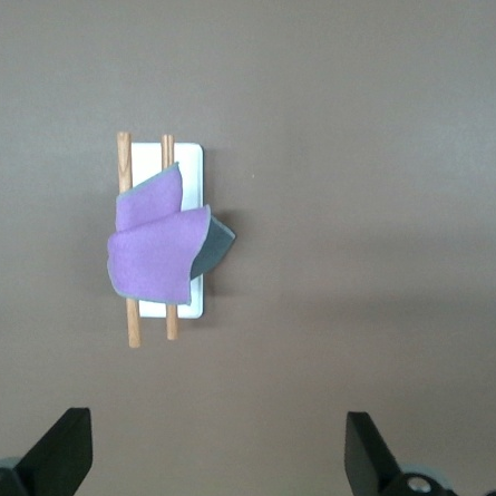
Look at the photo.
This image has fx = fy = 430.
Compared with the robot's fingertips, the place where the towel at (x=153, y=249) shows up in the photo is higher.
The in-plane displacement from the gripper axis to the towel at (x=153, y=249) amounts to 9.5 cm to the left and 6.0 cm up.
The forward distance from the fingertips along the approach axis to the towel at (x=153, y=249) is 32.3 cm.
